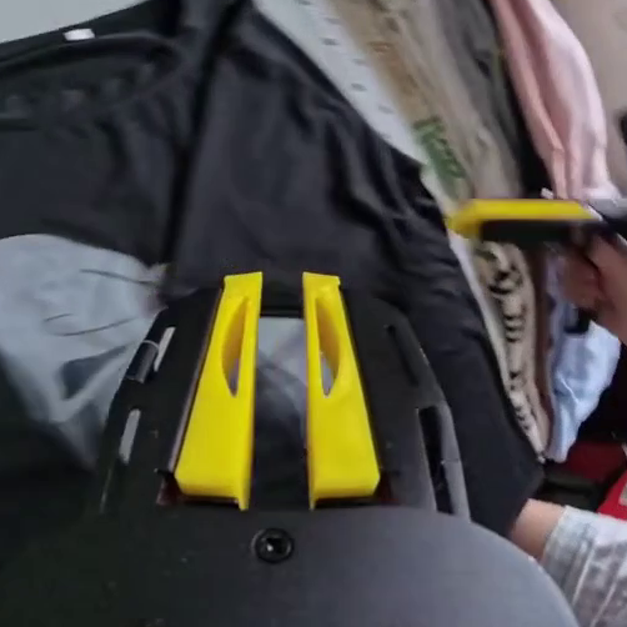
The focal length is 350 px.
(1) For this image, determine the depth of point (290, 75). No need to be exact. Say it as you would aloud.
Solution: two hundred fifty-six millimetres
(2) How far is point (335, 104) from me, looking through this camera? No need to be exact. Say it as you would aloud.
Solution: two hundred seventy-seven millimetres
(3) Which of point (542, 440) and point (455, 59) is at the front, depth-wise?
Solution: point (455, 59)
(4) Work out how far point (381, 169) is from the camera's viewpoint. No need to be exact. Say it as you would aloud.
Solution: two hundred ninety-two millimetres
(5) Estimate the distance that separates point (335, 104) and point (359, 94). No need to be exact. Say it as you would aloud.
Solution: fifty-six millimetres
